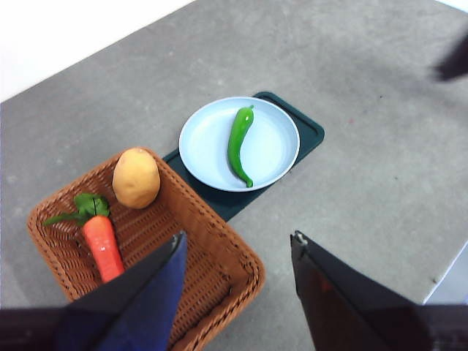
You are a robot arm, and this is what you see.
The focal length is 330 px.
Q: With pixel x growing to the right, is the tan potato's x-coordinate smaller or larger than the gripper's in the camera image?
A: Smaller.
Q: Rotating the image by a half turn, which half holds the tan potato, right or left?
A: Right.
